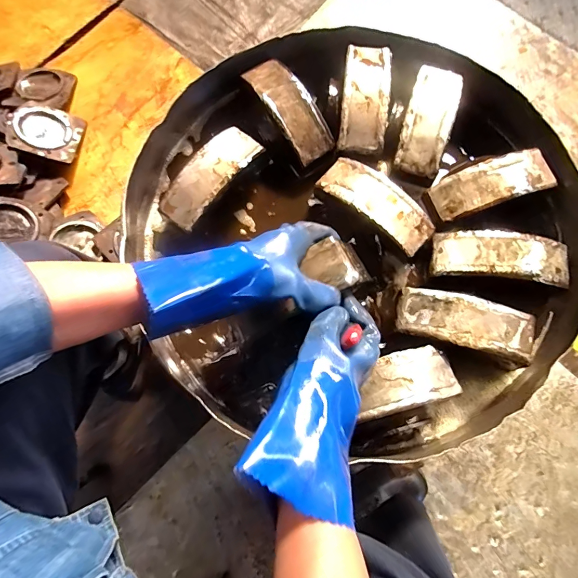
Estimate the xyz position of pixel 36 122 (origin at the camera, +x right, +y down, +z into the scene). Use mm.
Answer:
(-633, -416, 952)

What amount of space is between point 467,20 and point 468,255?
0.986 metres

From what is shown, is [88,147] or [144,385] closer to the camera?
[144,385]

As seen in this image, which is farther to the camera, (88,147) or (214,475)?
(88,147)

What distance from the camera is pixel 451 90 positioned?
0.525 metres

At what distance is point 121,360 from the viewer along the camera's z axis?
0.712 metres

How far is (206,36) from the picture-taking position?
1.107 metres

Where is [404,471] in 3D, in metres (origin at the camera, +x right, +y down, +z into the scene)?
(0.175, 0.277, 0.576)

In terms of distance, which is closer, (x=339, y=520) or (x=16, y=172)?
(x=339, y=520)

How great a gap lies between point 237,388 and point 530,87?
1.100 metres

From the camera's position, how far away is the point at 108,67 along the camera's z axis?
106.9 centimetres

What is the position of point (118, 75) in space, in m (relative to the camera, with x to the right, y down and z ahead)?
(-0.478, -0.599, 1.064)

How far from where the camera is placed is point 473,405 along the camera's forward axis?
0.485 m

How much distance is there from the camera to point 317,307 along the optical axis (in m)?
0.393

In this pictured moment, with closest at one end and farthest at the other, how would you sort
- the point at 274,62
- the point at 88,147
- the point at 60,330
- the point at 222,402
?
the point at 60,330, the point at 222,402, the point at 274,62, the point at 88,147

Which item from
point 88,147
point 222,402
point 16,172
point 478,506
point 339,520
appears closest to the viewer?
point 339,520

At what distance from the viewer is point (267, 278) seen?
1.209 feet

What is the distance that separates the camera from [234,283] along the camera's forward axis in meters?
0.351

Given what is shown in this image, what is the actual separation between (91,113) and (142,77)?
177mm

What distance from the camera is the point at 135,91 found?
41.15 inches

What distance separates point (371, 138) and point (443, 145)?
0.307ft

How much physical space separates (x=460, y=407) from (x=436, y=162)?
0.321m

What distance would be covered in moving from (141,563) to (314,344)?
0.671 meters
